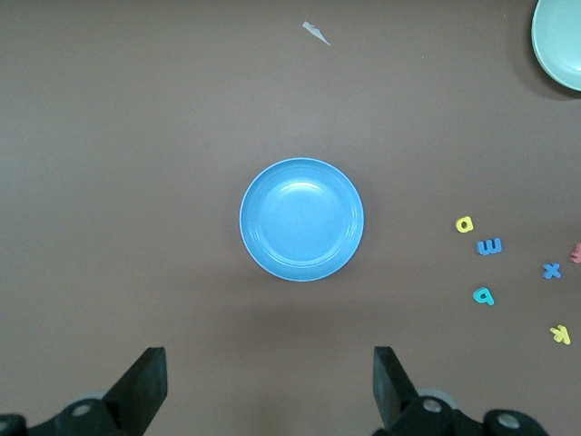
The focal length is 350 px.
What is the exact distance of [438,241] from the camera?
0.581 m

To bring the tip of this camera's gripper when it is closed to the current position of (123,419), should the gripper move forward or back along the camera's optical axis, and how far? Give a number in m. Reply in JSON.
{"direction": "back", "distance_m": 0.050}

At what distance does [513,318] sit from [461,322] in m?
0.087

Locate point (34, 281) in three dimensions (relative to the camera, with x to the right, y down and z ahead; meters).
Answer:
(-0.452, 0.103, 0.610)

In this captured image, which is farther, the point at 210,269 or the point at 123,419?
the point at 210,269

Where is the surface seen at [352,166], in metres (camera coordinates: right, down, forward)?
(0.097, -0.090, 0.573)

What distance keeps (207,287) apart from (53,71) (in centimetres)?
43.8

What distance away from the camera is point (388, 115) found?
0.564m

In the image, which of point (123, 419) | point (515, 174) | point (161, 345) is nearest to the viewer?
point (123, 419)

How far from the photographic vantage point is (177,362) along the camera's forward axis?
2.021 ft

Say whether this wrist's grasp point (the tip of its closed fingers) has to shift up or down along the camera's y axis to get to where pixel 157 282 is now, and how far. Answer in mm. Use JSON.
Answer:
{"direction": "down", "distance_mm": 42}

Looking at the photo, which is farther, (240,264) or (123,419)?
(240,264)

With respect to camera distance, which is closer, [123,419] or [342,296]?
[123,419]

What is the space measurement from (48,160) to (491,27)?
75.2cm

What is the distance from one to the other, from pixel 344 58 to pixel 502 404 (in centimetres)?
64.4

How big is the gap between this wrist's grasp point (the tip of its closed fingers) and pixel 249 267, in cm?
43.6

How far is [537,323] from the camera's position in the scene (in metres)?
0.589

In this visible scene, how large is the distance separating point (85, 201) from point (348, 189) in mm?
441

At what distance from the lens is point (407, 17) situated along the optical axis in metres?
0.548

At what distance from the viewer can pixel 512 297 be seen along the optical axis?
586 millimetres

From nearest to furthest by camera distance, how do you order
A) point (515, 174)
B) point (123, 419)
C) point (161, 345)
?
point (123, 419) → point (515, 174) → point (161, 345)

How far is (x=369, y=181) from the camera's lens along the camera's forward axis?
1.886ft

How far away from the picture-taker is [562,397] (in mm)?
601

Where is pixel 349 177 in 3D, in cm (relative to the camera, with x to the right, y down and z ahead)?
(9.1, -7.3, 57.6)

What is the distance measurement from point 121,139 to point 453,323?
63.8 cm

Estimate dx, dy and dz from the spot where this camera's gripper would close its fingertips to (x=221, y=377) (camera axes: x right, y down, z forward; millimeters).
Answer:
(-115, 211, 452)

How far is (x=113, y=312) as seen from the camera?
611 millimetres
